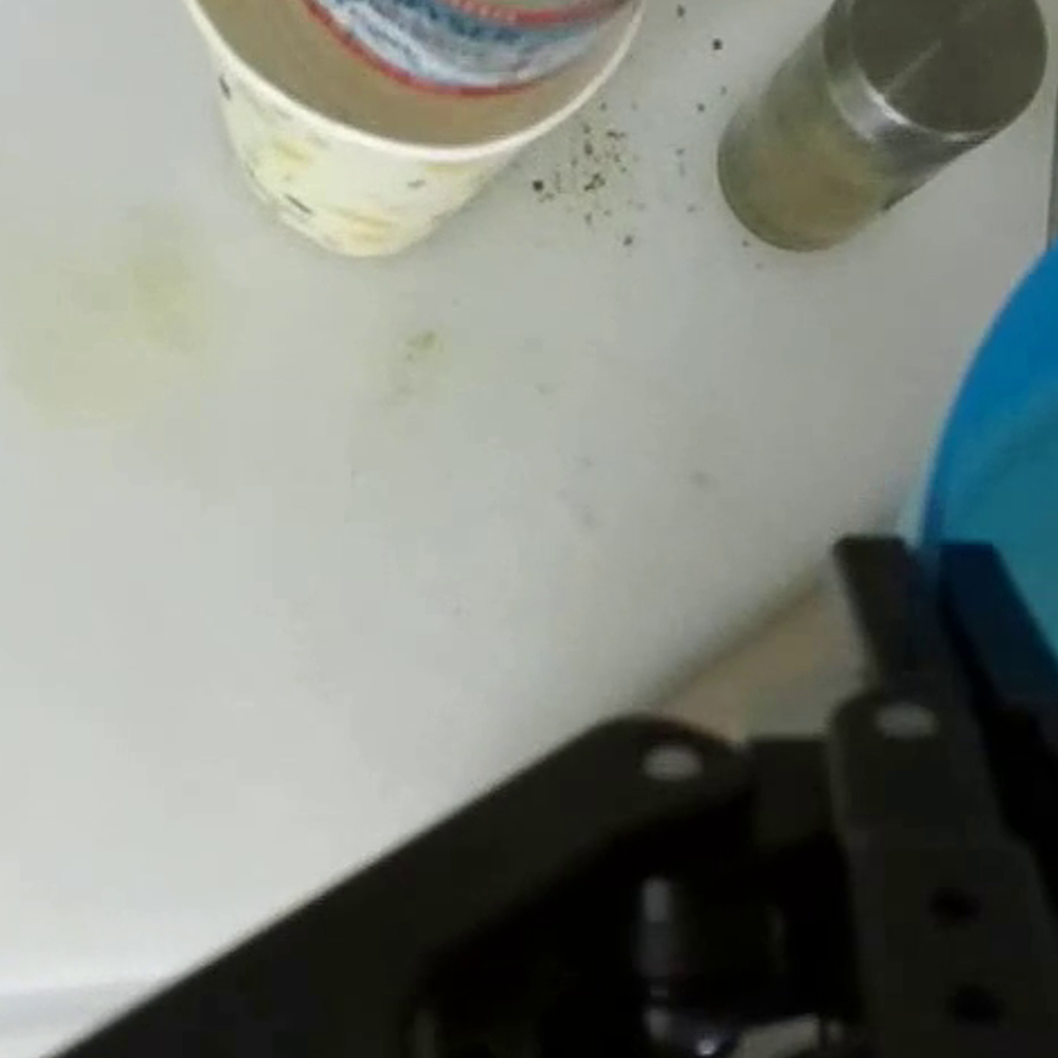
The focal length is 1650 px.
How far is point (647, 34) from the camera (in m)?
0.418
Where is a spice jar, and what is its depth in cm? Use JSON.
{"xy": [876, 88], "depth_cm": 33.3}
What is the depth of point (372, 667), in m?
0.378
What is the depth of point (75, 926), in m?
0.356
